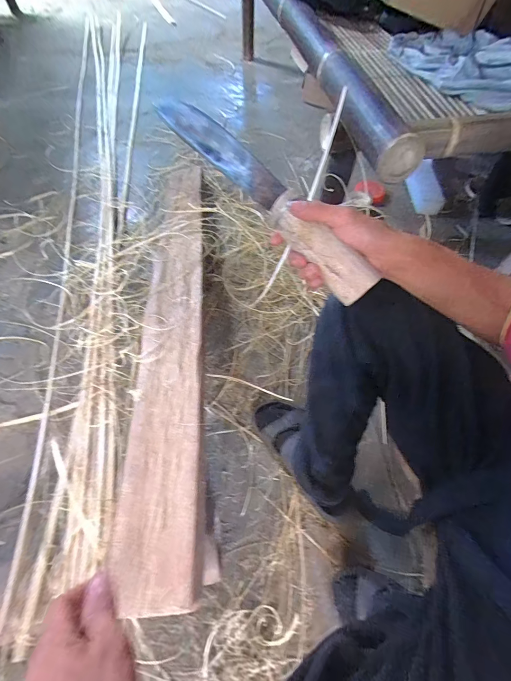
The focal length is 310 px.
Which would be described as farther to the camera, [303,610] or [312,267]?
[303,610]

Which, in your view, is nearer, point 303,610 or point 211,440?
point 303,610

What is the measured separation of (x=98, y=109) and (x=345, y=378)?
150.9 centimetres

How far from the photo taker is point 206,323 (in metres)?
0.76

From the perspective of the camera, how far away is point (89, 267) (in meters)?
0.80

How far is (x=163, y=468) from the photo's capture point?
465mm

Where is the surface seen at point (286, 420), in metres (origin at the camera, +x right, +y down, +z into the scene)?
(0.059, 0.154, 0.598)

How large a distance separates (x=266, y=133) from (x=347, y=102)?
27.24 inches

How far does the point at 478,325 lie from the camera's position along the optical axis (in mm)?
330

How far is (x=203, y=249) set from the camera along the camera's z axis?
2.496 feet

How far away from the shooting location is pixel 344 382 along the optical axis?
1.268 ft

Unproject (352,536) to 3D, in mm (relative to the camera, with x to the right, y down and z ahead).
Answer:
(169, 342, 539)

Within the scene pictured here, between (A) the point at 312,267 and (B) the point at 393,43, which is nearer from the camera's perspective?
(A) the point at 312,267

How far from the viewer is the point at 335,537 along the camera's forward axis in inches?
21.11

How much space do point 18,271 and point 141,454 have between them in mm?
673

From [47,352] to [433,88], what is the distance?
1010 mm

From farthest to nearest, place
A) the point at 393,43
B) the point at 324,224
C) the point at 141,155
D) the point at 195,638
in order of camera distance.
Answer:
the point at 141,155 > the point at 393,43 > the point at 195,638 > the point at 324,224

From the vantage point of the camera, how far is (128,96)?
4.237ft

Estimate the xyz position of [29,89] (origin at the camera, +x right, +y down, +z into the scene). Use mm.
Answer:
(-977, -1083, 1334)

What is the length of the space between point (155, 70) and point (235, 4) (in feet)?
2.16

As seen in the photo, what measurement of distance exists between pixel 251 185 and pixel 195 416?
0.36 metres

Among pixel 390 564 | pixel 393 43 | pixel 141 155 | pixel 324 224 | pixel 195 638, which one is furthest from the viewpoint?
pixel 141 155

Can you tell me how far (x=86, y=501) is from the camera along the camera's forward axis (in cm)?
47.4
